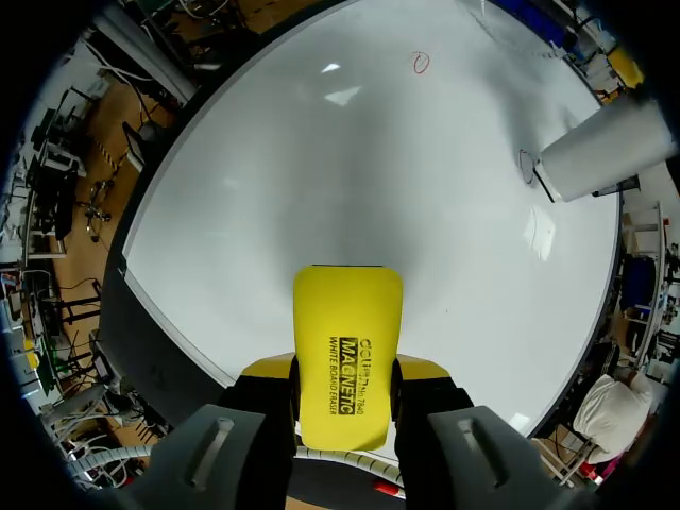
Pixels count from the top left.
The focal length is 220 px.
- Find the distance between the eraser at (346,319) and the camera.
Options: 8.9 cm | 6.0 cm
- 8.9 cm
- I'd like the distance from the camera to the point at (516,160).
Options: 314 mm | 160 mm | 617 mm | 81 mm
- 160 mm
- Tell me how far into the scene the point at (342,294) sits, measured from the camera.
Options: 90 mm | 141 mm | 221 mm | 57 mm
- 90 mm
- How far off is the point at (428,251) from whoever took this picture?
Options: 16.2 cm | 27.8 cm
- 16.2 cm
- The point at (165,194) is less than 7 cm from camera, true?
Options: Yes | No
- No
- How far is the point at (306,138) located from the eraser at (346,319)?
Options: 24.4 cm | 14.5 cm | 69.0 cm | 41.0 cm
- 14.5 cm
